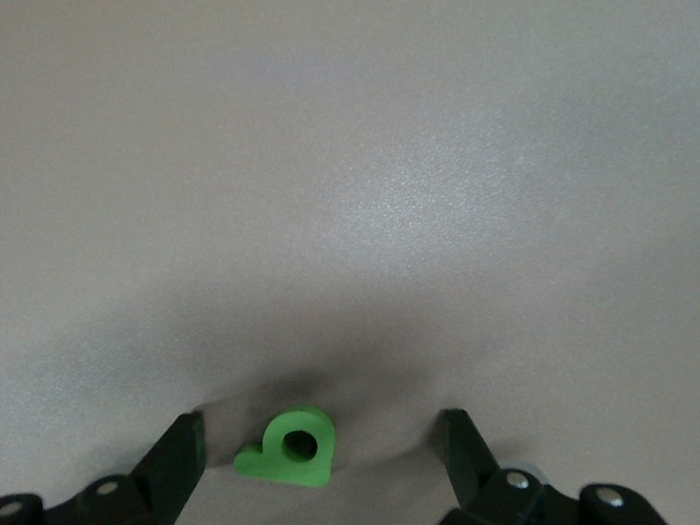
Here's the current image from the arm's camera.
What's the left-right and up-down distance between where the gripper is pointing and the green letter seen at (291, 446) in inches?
0.4 inches left; 0.1 inches down.
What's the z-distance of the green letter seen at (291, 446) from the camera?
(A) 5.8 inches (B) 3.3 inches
(A)
